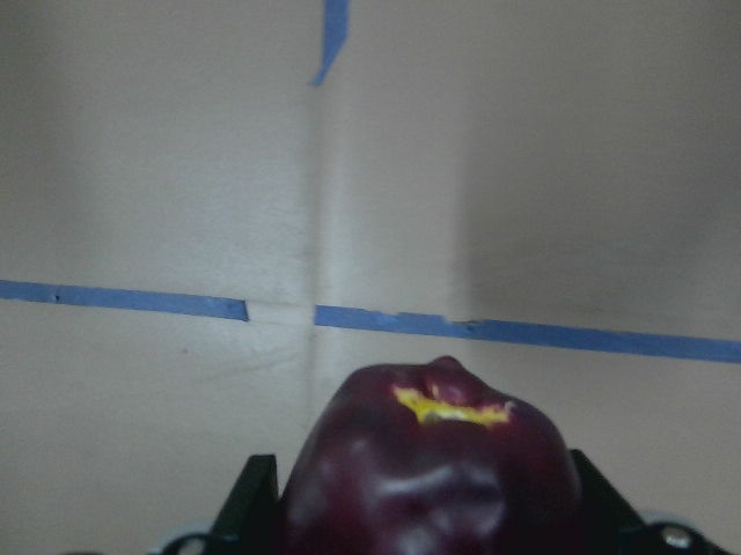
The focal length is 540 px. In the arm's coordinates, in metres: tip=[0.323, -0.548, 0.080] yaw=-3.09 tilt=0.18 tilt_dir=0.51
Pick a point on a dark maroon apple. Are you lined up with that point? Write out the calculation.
Dark maroon apple: pixel (423, 461)
Where the gripper would land: (412, 471)
Offset right in the picture ≈ 0.005 m
Offset up in the picture ≈ 0.015 m
Picture right, in the arm's axes = (cos(yaw), sin(yaw)) = (cos(-3.09), sin(-3.09)) = (-0.999, -0.052)
Picture up, in the arm's axes = (-sin(yaw), cos(yaw)) = (0.052, -0.999)
Move = offset right × picture right + offset up × picture up = 0.005 × (-0.999, -0.052) + 0.015 × (0.052, -0.999) = (-0.004, -0.015) m
Goal = tip + move = (0.323, -0.548) + (-0.004, -0.015) = (0.319, -0.563) m
Length of the move = √((-0.004)² + (-0.015)²) = 0.016 m
Lined up (within 0.02 m)? 0.016 < 0.02, so yes
